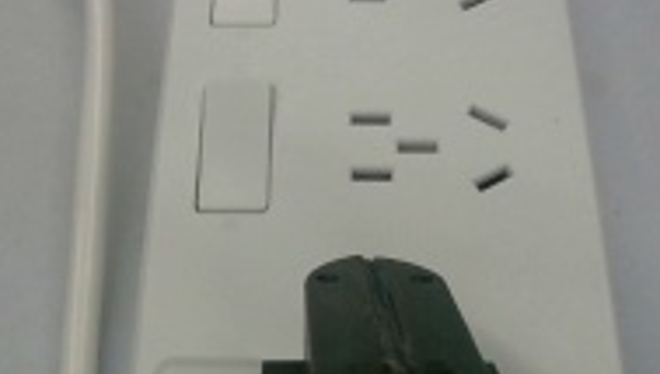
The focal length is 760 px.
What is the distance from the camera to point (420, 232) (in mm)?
143

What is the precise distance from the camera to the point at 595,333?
133 millimetres

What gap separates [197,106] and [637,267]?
100 mm

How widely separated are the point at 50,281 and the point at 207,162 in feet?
0.152

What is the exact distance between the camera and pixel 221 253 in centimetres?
14.0

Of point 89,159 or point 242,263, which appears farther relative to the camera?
point 89,159

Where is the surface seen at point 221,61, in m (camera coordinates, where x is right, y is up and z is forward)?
(-0.023, 0.026, 0.161)

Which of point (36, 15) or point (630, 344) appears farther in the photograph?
point (36, 15)

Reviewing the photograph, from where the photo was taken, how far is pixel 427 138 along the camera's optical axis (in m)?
0.153

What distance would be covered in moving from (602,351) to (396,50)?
73mm

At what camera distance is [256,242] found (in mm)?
141

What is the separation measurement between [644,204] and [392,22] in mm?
70

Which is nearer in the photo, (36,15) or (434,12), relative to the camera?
(434,12)

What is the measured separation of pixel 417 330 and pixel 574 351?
0.060 metres

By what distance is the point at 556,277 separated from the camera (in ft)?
0.455

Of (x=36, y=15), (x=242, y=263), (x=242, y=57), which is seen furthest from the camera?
(x=36, y=15)

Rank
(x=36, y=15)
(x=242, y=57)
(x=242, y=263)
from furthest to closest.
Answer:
(x=36, y=15) → (x=242, y=57) → (x=242, y=263)

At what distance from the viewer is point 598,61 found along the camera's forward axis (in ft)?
0.637

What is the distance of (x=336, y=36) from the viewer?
0.164 meters

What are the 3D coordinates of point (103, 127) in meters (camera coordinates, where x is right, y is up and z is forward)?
(-0.050, 0.013, 0.166)

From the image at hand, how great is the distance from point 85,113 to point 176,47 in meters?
0.026

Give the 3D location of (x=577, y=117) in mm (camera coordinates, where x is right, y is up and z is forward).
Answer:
(49, 14, 156)

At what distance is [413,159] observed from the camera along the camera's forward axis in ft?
0.493
